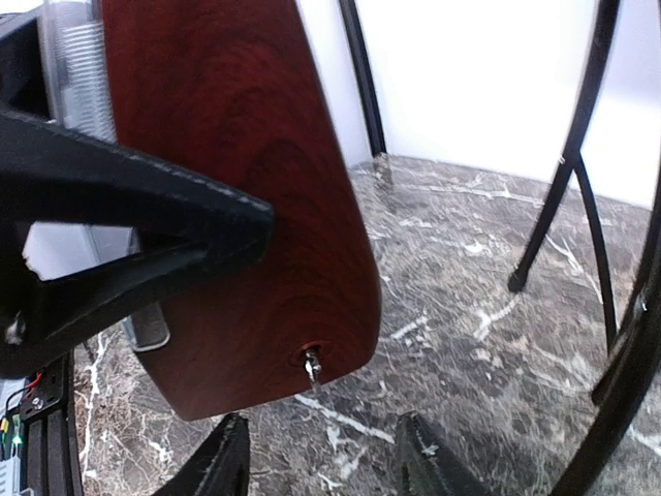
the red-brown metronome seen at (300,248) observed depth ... 9.9 centimeters
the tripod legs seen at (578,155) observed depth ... 17.2 centimeters
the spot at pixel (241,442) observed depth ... 8.5 centimeters
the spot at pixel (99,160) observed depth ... 5.0 centimeters
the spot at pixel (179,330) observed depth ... 10.4 centimeters
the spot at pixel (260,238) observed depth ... 8.2 centimeters
